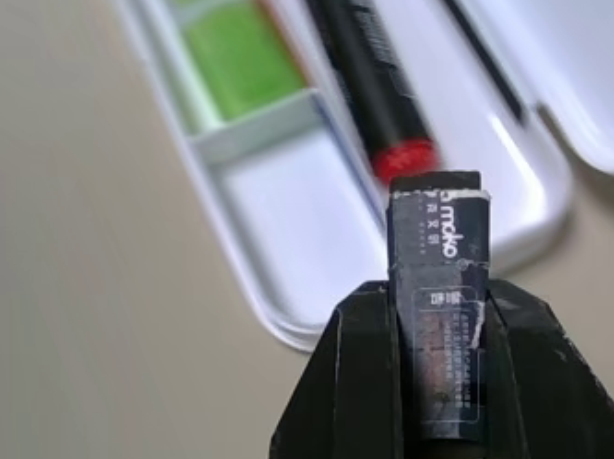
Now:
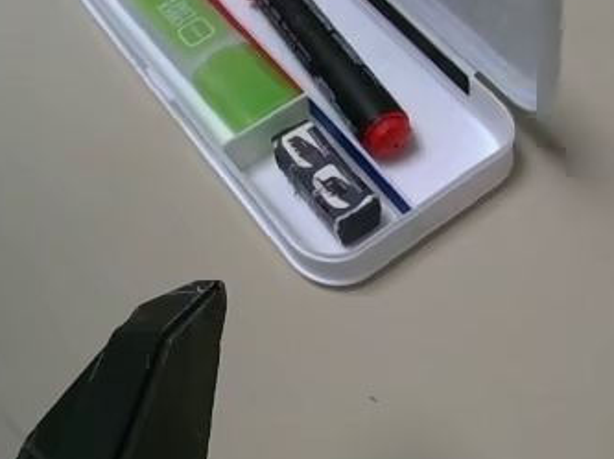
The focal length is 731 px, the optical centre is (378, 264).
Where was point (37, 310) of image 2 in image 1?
out of view
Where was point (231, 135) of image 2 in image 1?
[216, 123]
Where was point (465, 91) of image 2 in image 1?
[520, 125]
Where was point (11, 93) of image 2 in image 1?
out of view
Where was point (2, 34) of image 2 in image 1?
out of view
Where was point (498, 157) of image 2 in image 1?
[539, 226]
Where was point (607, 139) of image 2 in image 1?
out of view
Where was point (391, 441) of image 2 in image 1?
out of view
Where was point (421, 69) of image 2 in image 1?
[469, 78]
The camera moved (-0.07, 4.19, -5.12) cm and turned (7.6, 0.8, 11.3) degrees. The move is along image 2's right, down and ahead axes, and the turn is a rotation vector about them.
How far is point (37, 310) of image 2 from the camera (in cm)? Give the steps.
In image 1: out of view, so can't triangulate
Depth ≈ 22.9 cm
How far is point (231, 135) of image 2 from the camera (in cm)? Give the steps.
In image 1: (216, 123)
Lens distortion: small
Corrected for the turn = (216, 123) rotated by (-7.6, -0.8, -11.3) degrees = (193, 256)
Parallax in y = 256 - 135 = 121 px
Pixels from centre = 256 - 264 = -8 px
Depth = (focal length · move down - pixels from centre · move ahead) / parallax = (731 · 4.19 - (-8) · (-5.12)) / 121 = (3062.89 - 40.96) / 121 = 3021.93 / 121 = 25.0 cm
